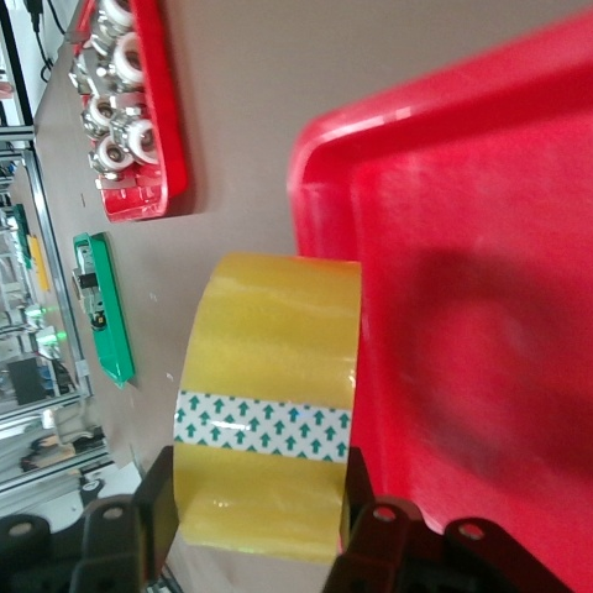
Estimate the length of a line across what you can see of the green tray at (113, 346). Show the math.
Physical span ≈ 32.7 cm
Edge pixels: (87, 234), (121, 387)
Span in pixels = sqrt((121 - 87)^2 + (387 - 234)^2) = 157 px
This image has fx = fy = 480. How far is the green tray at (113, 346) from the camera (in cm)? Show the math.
Depth = focal length * physical span / span in pixels = 480 * 32.7 / 157 = 100.0 cm
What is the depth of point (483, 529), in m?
0.106
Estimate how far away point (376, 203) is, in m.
0.260
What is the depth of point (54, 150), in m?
1.280
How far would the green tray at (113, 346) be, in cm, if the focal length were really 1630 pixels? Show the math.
Depth = focal length * physical span / span in pixels = 1630 * 32.7 / 157 = 339.5 cm
